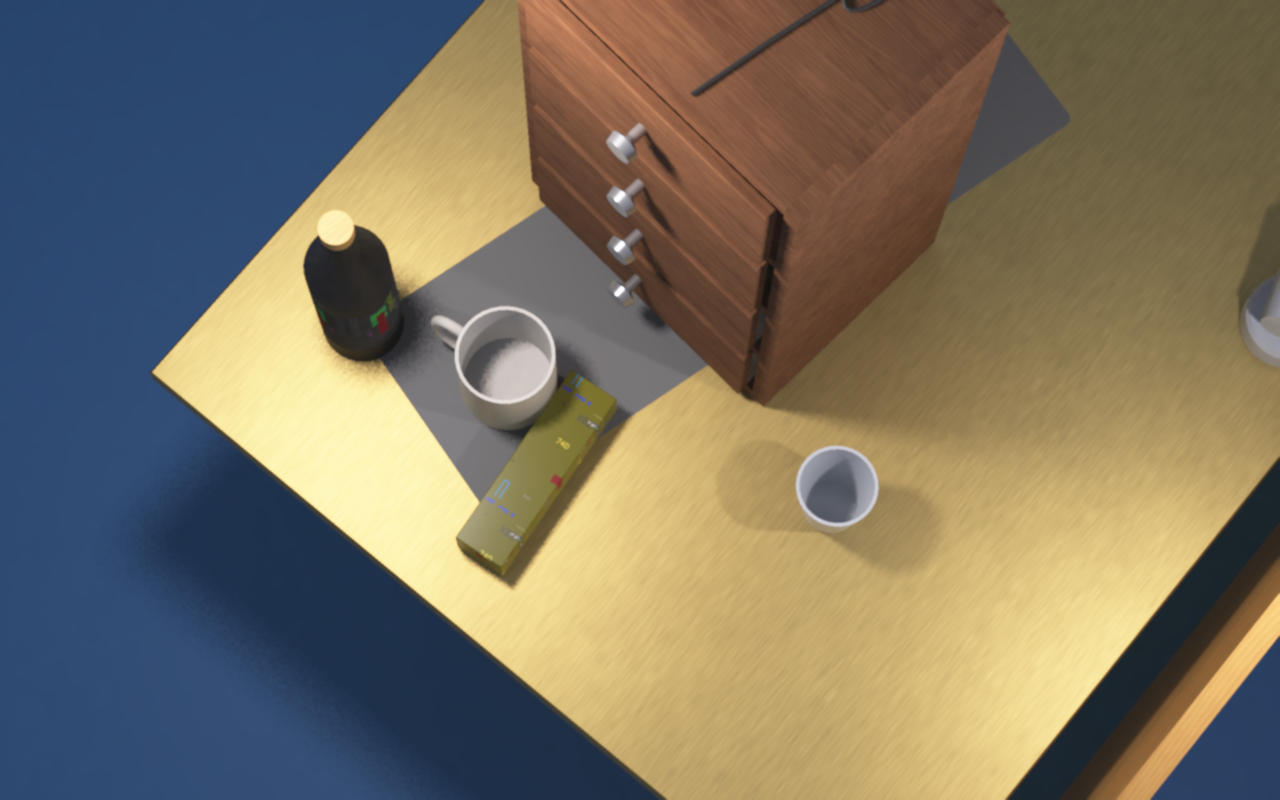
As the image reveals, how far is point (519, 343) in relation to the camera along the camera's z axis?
9.564ft

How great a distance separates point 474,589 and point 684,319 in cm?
31.2

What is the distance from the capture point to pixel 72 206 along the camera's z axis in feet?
11.761

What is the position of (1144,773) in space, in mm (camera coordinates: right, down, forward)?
(396, 293, 2470)

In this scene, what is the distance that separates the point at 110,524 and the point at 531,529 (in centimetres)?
80.4

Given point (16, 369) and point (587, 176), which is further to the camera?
point (16, 369)

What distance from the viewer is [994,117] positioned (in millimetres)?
2976

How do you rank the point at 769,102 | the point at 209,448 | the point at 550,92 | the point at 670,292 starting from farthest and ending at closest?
the point at 209,448 > the point at 670,292 > the point at 550,92 > the point at 769,102

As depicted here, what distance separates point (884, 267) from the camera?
282.9cm

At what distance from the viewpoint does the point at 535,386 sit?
2906mm

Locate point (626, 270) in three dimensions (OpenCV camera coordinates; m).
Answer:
(-0.012, -0.118, 2.870)

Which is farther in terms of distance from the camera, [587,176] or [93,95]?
[93,95]

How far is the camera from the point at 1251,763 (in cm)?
344.5

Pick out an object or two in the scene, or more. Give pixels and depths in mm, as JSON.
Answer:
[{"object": "box", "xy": [536, 472], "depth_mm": 2849}, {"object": "cup", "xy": [836, 488], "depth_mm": 2885}]

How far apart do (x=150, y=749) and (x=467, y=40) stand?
928 mm

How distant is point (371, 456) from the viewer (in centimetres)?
289.3

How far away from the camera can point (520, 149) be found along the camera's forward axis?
116.72 inches

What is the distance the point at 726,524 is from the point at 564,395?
19.0cm
